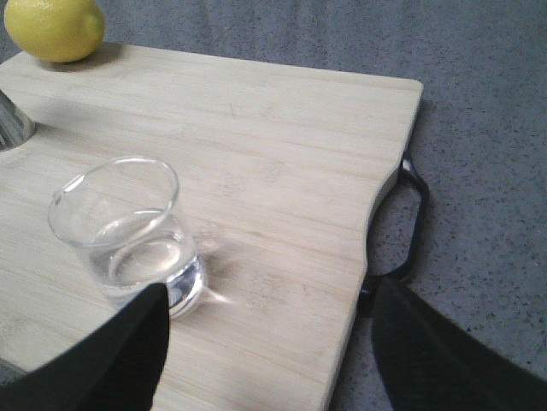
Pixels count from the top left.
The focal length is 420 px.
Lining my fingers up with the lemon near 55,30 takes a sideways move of 7 inches left.
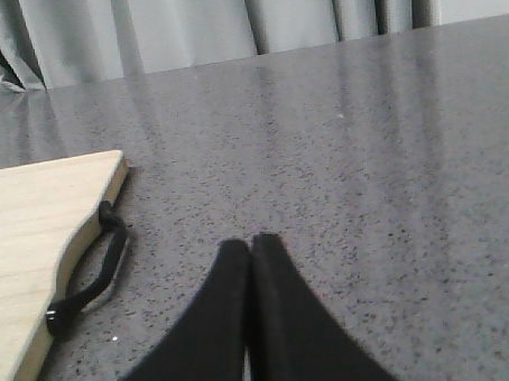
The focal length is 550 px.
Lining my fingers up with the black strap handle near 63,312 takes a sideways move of 4 inches left.
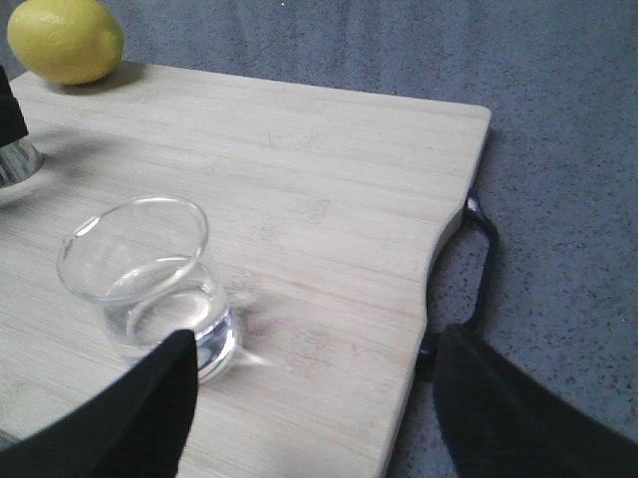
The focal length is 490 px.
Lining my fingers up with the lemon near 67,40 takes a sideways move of 7 inches left.
